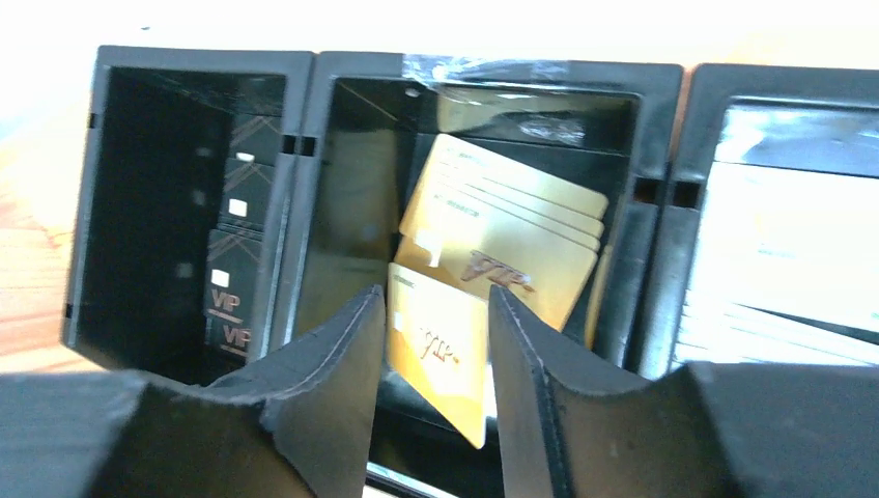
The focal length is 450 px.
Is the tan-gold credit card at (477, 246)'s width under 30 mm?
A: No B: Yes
A
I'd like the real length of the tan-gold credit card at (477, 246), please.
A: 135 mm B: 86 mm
B
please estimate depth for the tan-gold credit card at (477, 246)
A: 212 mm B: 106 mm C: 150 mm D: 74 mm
A
